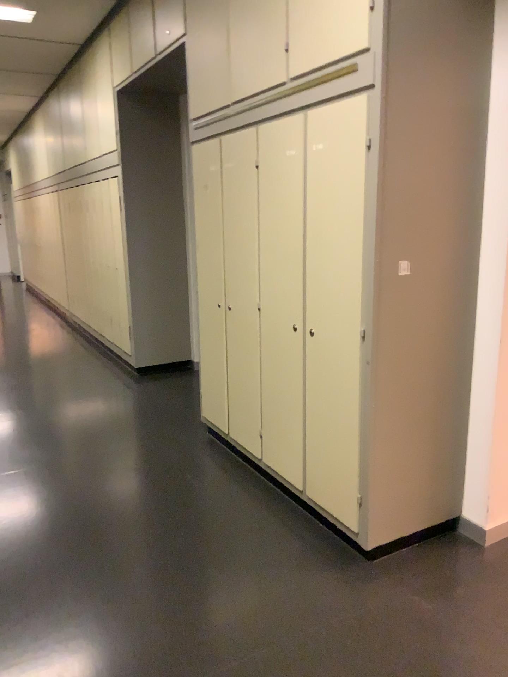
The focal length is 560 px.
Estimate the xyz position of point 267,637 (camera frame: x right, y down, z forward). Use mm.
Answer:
(49, 1051, 1922)

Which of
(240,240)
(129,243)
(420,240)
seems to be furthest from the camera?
(129,243)

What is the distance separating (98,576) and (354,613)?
1016 millimetres

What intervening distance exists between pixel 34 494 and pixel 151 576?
3.32 ft

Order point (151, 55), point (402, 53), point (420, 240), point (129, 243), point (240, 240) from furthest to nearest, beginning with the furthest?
point (129, 243) > point (151, 55) > point (240, 240) > point (420, 240) > point (402, 53)

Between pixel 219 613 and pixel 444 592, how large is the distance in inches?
33.7

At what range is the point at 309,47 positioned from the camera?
88.6 inches

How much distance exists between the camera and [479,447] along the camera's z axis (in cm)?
243

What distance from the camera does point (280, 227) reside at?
2545 millimetres

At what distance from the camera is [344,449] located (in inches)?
91.0

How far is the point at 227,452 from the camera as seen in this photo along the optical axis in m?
3.44

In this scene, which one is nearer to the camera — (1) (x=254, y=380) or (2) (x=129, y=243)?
(1) (x=254, y=380)

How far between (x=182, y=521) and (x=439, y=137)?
2.00m

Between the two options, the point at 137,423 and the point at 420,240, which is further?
the point at 137,423

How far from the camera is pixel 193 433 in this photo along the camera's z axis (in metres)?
3.73

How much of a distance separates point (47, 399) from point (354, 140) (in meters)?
3.31

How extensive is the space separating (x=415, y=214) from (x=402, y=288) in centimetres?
28

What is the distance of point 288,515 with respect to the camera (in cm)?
270

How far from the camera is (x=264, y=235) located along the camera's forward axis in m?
2.68

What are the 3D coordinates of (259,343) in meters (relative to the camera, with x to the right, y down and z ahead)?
(0.03, 0.06, 2.85)

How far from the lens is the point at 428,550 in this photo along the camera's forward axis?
2.40 meters

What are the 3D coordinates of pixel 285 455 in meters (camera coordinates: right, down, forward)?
(0.16, 0.61, 2.76)

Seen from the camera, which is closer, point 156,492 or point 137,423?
point 156,492
